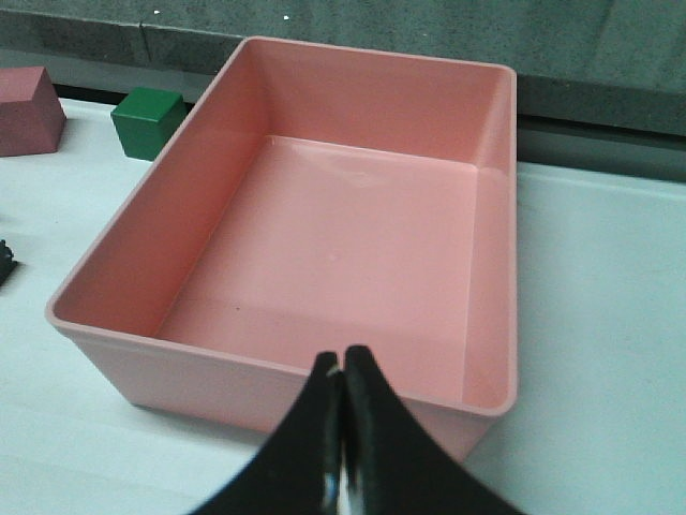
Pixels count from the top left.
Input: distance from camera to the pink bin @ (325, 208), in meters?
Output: Looks like 0.470 meters.
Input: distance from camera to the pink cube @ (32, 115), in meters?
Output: Looks like 0.486 meters.
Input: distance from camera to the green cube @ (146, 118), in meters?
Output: Looks like 0.477 meters.
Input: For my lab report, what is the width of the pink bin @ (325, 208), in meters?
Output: Approximately 0.237 meters.
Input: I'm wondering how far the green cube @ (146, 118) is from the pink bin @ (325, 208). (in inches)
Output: Around 7.1 inches.
